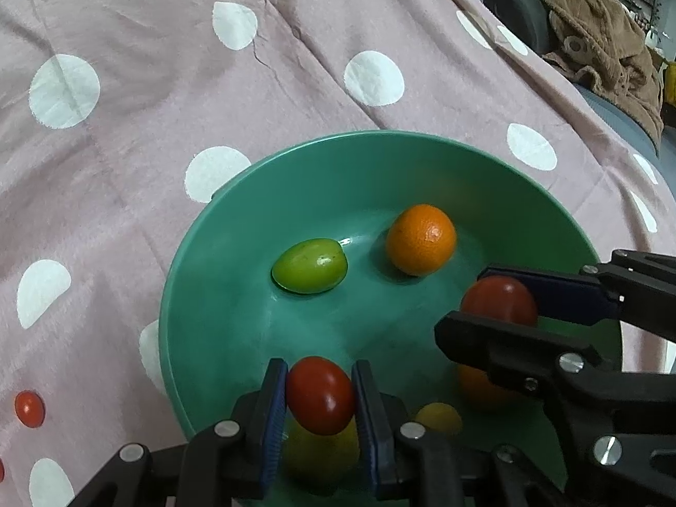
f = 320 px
In a depth map where nearer surfaces are rendered brighter, which of the whole orange at (421, 239) or the small red tomato at (321, 395) would appear brighter? The small red tomato
Is a rightward move in the image the correct choice for getting from the whole orange at (421, 239) to the green fruit at (310, 266)? No
With a dark bar growing down from the image's top, would the green fruit at (310, 266) stay uncovered longer than the small red tomato at (321, 395)? No
If this photo were turned upside down, which would then appear lower in it: the green fruit at (310, 266) or the small red tomato at (321, 395)? The green fruit
Quick one: tapping the green fruit at (310, 266) to move it farther from the whole orange at (421, 239). left or right side, as seen in the image? Right
If the two vertical halves of the frame changed places, would the part of the green bowl at (219, 272) be found to the right of the centre line? Yes
